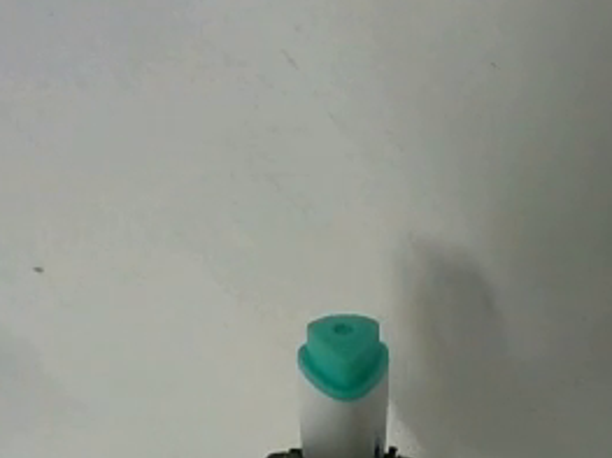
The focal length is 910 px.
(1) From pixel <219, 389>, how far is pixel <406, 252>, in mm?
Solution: 60 mm
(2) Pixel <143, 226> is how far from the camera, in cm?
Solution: 16.9 cm
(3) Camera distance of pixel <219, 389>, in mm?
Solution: 188 mm
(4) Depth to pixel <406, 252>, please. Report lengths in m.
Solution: 0.149 m
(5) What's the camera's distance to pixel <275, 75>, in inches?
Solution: 5.5 in
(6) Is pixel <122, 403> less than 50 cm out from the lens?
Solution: yep
